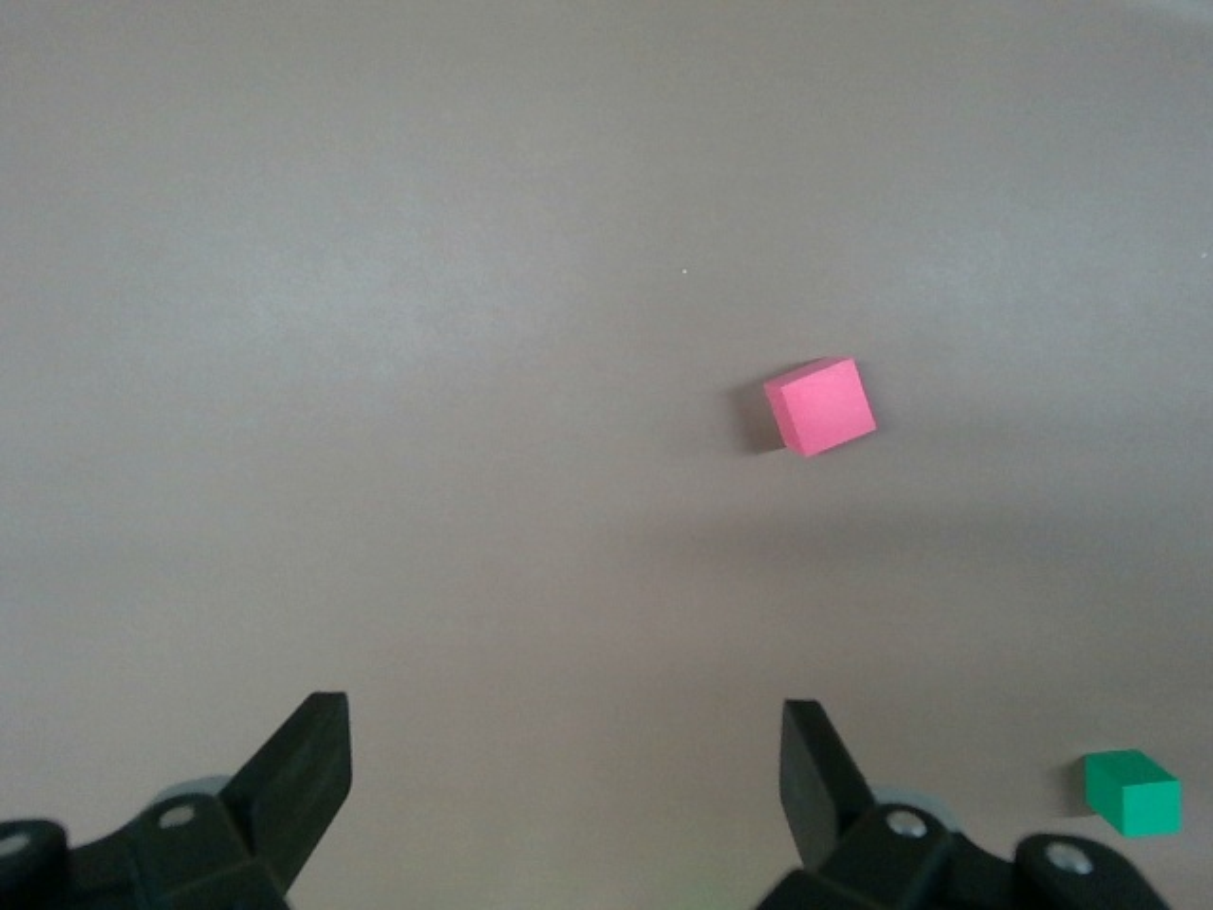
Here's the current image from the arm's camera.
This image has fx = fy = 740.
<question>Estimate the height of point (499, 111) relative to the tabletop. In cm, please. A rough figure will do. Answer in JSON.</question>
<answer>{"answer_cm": 0}</answer>
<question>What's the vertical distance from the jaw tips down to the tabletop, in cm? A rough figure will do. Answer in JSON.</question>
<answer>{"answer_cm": 47}</answer>
